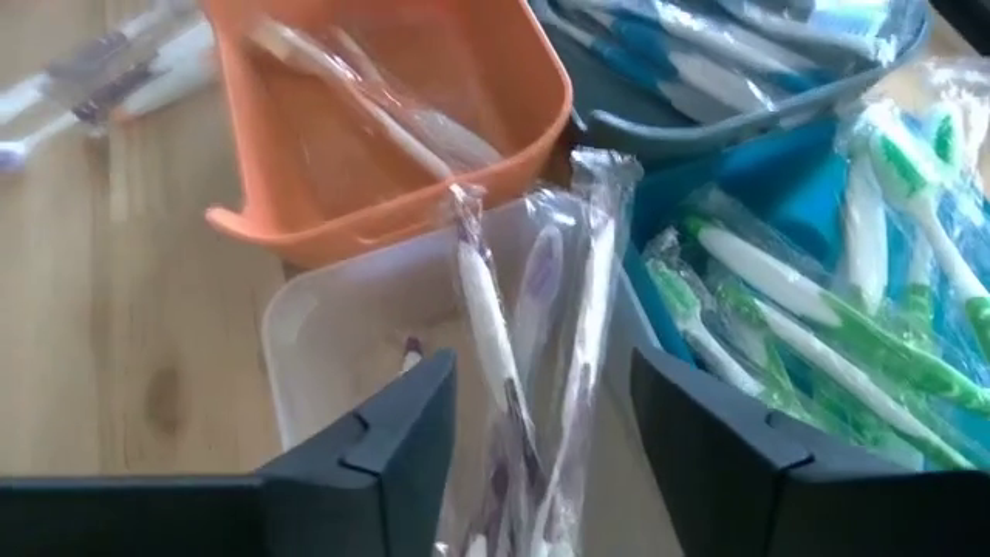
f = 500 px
[INFO] the teal bin @ (743,218) horizontal side vs hand: right
[INFO] gripper advance to level with the teal bin @ (743,218): 107 millimetres
